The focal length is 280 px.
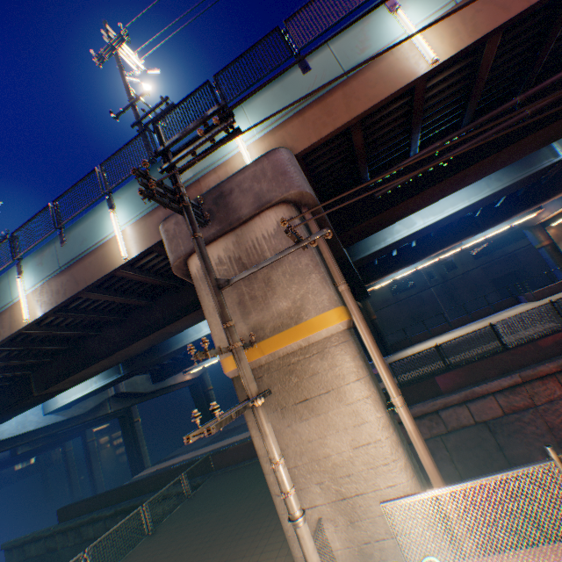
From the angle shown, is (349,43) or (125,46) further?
(125,46)

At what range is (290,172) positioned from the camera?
6781 millimetres

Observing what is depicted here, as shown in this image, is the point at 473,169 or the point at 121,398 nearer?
the point at 473,169

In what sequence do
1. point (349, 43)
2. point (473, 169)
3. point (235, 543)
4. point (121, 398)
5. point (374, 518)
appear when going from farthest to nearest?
point (121, 398) → point (473, 169) → point (235, 543) → point (349, 43) → point (374, 518)

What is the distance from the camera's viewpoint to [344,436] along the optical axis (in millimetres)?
5699

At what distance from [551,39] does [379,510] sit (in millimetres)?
11889

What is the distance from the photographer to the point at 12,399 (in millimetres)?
15445

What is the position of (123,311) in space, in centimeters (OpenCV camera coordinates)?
(-733, 141, 1306)

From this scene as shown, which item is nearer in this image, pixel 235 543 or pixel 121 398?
pixel 235 543

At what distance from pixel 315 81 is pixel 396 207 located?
16.1ft

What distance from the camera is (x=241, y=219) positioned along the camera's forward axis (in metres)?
6.96

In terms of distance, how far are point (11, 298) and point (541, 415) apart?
21.9m

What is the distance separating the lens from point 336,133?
7430 millimetres

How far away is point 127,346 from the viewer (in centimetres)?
1319

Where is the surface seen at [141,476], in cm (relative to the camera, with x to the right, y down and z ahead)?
(-1203, 1689, 2430)

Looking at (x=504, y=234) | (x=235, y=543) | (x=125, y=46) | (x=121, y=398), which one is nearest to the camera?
(x=235, y=543)

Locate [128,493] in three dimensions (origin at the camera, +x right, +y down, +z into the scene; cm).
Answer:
(-989, 1382, 1823)

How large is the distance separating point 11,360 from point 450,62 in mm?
19987

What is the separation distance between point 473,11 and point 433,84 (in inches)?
57.5

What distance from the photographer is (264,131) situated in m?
8.00

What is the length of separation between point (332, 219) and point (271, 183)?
172 inches

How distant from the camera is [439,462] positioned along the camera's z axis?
1269cm

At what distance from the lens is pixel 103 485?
5456 cm
